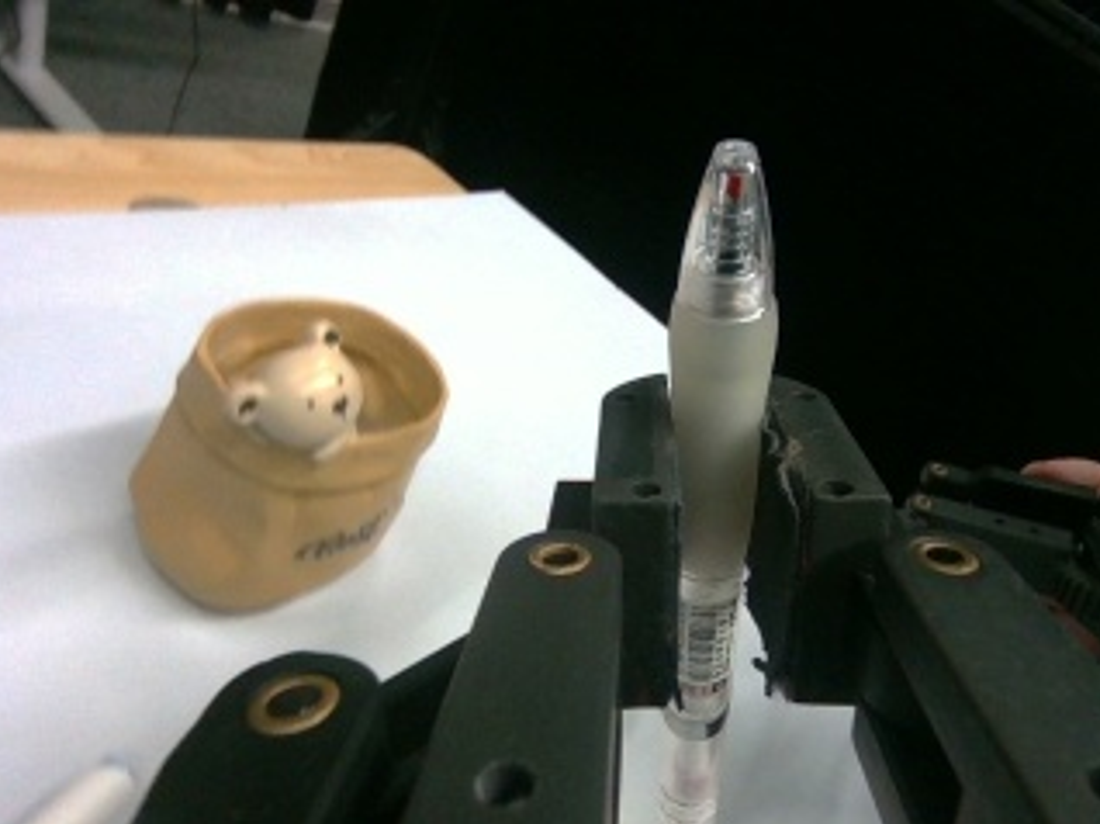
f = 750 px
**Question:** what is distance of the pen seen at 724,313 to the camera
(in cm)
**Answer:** That's 8.5 cm.

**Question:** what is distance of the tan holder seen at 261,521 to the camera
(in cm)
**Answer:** That's 21.8 cm.

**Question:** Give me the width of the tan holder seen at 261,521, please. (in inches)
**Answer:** Around 3.0 in, I'd say.

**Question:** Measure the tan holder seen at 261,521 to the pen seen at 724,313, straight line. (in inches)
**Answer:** Approximately 7.2 in.

